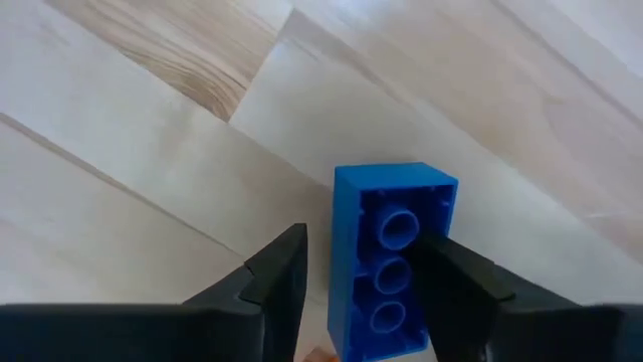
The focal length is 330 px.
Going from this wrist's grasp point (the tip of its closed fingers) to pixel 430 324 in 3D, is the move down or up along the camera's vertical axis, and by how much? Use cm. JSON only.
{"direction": "down", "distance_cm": 2.0}

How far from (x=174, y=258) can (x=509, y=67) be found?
0.459 ft

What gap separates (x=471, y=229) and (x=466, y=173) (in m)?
0.022

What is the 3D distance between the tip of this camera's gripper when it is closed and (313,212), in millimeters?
20

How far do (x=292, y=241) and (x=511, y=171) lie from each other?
0.079 m

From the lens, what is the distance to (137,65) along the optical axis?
108 millimetres

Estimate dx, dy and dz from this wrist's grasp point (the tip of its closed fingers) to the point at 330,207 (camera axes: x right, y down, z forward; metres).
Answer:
(-0.009, -0.010, 0.011)

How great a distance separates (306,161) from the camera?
4.51 inches

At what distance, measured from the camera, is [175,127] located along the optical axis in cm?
11.4

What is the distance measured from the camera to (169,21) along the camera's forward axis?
0.102m

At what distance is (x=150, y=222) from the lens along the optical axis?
12.7cm

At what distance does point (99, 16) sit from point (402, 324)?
14.0 centimetres

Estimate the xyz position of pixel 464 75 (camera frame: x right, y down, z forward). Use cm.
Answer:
(4.4, -3.4, 10.2)

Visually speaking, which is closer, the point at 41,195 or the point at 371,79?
the point at 371,79

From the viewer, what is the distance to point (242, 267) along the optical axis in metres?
0.074

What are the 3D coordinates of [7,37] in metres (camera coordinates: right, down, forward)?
(-0.105, -0.048, 0.107)

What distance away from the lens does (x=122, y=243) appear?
131 mm

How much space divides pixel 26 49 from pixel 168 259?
0.287 ft

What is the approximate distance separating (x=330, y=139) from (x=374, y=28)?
37 millimetres

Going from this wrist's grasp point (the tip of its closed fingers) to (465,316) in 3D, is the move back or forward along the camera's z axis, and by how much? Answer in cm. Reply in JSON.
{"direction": "back", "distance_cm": 4.0}

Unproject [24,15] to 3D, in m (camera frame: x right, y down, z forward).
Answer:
(-0.097, -0.055, 0.105)

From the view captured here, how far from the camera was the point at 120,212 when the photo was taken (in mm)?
126

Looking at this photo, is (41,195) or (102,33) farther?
(41,195)

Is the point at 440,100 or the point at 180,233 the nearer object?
the point at 440,100

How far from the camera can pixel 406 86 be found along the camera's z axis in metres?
0.104
